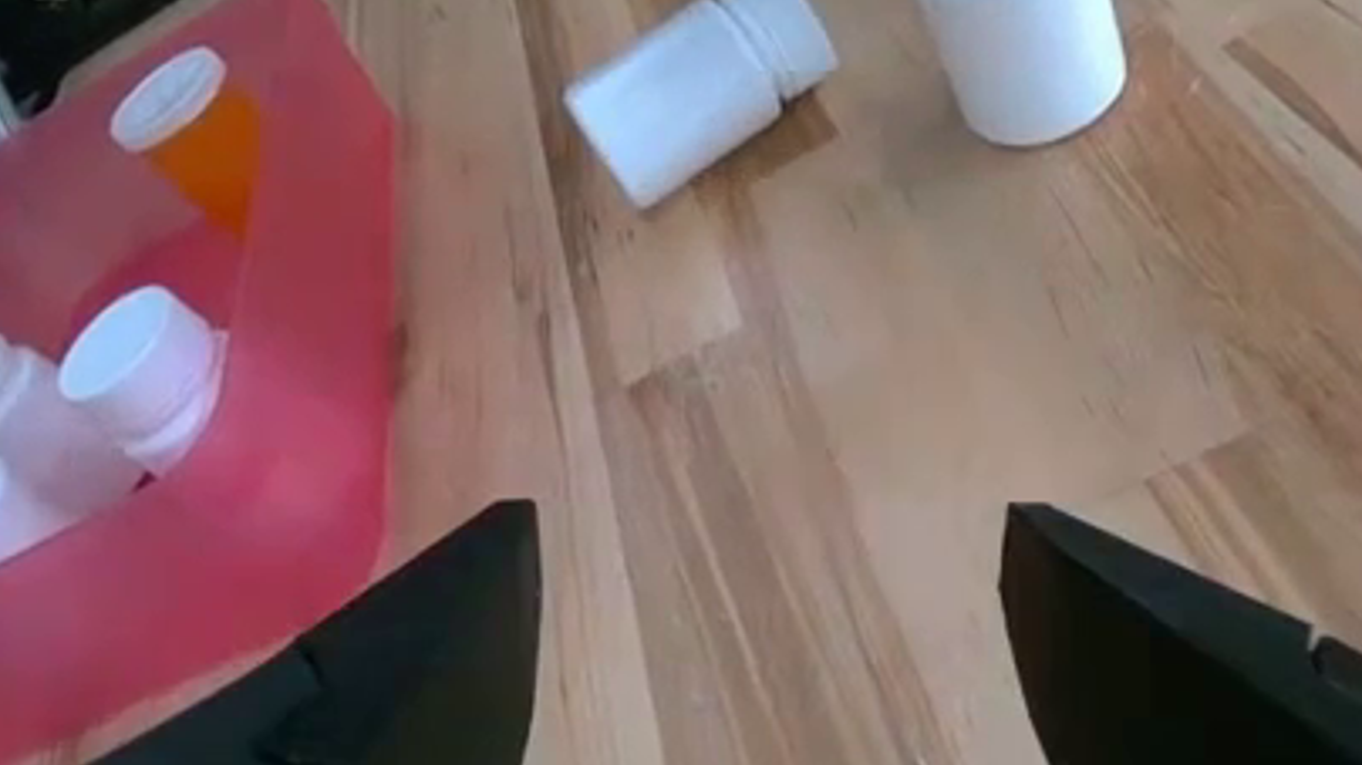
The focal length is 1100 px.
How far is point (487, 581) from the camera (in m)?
0.086
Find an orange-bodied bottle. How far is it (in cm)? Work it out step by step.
Pixel: (187, 119)
Endpoints: (173, 180), (244, 95)
Apparent size = sqrt((244 - 173)^2 + (180 - 95)^2) = 111 px
Real size: about 3.9 cm
Depth = focal length * real size / apparent size = 1100 * 3.9 / 111 = 38.6 cm
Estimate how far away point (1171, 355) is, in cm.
21.6
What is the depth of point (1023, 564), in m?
0.100
